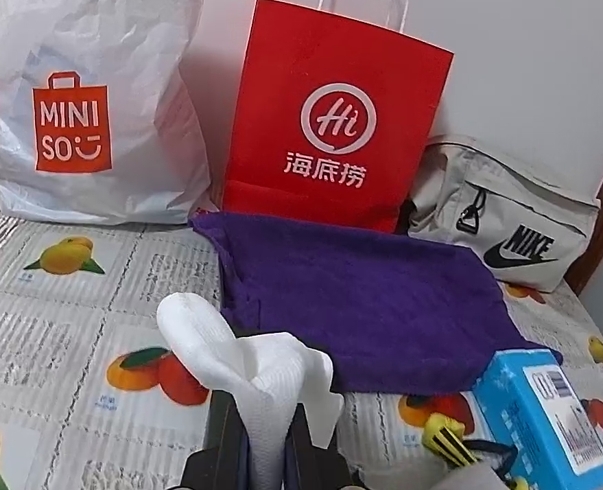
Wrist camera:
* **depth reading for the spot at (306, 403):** 13.2 centimeters
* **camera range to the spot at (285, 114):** 45.9 centimeters
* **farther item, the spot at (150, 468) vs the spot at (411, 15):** The spot at (411, 15)
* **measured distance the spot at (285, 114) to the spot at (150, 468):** 37.6 centimeters
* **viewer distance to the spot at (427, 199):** 55.7 centimeters
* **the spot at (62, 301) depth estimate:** 33.7 centimeters
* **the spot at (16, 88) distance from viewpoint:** 33.4 centimeters
